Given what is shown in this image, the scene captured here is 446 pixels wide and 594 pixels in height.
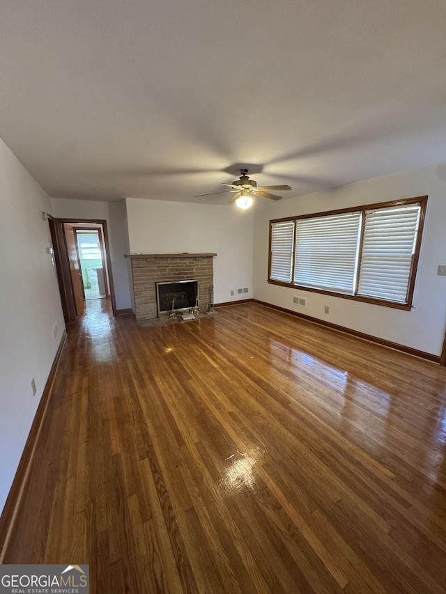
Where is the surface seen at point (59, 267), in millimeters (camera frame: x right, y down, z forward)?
(-3074, -564, 4410)

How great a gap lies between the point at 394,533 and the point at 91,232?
9.04 m

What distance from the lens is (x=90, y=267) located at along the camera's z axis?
8.32m

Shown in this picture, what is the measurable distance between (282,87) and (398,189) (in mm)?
2663

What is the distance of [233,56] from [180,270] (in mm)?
4043

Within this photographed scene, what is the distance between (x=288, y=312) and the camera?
5156 mm

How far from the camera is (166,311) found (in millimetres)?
5039

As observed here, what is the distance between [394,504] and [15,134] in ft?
12.3

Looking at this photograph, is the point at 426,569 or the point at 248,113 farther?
the point at 248,113

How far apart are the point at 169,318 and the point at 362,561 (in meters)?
4.28

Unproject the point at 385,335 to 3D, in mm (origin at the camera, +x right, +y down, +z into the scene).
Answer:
(2421, 581, 3488)

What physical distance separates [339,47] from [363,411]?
8.50 feet

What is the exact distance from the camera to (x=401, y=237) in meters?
3.20

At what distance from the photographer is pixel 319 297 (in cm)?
444

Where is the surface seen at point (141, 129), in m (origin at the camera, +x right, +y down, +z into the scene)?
(-0.65, -1.34, 1.87)

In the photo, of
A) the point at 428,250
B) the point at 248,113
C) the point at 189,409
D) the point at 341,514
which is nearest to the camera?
the point at 341,514

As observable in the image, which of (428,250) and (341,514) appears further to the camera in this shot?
(428,250)

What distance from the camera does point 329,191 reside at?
13.2 ft

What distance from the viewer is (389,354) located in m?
3.29

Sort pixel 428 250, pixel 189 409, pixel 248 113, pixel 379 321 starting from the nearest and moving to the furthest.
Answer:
pixel 248 113, pixel 189 409, pixel 428 250, pixel 379 321

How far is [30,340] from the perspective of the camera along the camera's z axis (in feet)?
6.91

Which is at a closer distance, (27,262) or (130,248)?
(27,262)

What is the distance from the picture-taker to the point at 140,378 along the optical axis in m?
2.72
